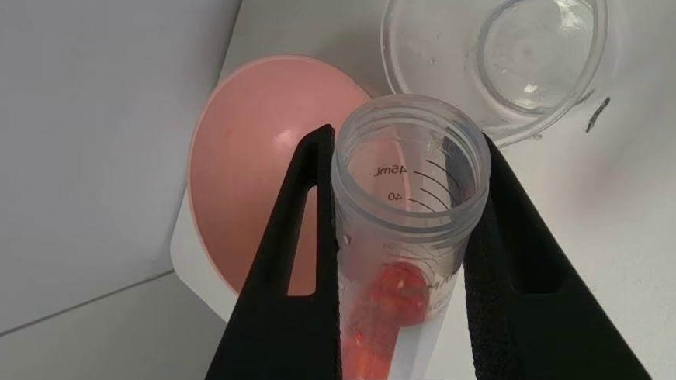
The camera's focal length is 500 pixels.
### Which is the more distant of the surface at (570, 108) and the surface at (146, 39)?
the surface at (146, 39)

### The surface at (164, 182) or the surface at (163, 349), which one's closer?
the surface at (164, 182)

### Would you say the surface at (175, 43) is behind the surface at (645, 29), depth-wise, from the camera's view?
yes

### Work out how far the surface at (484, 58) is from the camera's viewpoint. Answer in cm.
27.2 cm

